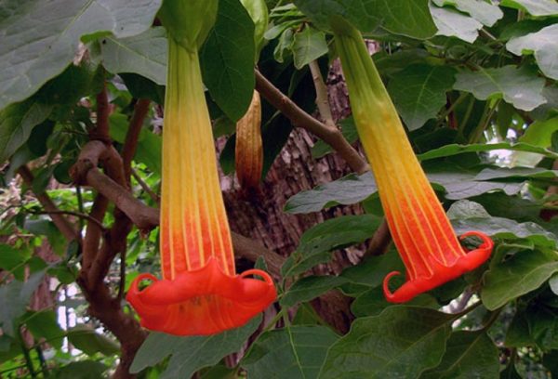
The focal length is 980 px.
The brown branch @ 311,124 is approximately 1.0cm in width.
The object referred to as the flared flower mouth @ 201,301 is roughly 6.9cm long.
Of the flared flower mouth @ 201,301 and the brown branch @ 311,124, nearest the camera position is the flared flower mouth.
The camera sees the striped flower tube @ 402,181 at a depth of 54.0cm.
